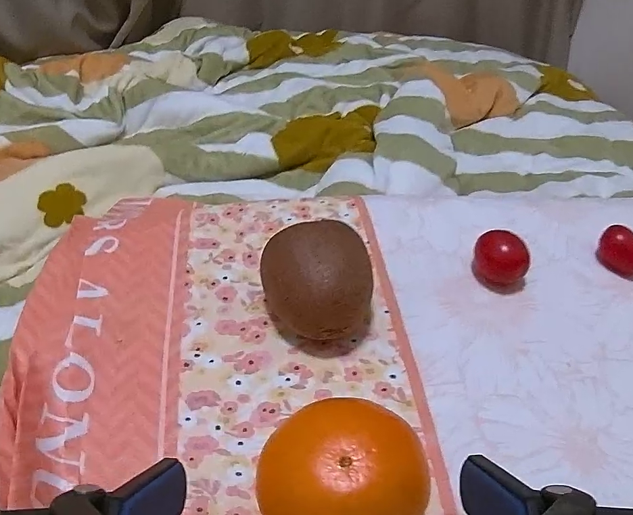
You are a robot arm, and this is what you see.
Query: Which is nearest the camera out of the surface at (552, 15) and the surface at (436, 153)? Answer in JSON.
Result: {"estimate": "surface at (436, 153)"}
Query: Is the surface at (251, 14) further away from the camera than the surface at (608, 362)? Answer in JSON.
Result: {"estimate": true}
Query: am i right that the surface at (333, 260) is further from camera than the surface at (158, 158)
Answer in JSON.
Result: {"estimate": false}
